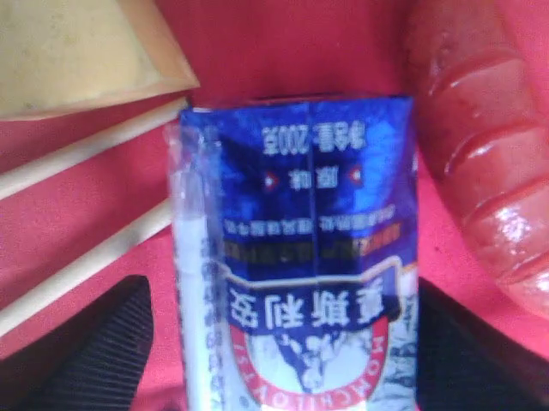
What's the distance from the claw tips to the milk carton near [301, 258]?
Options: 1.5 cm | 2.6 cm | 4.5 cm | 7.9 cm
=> 4.5 cm
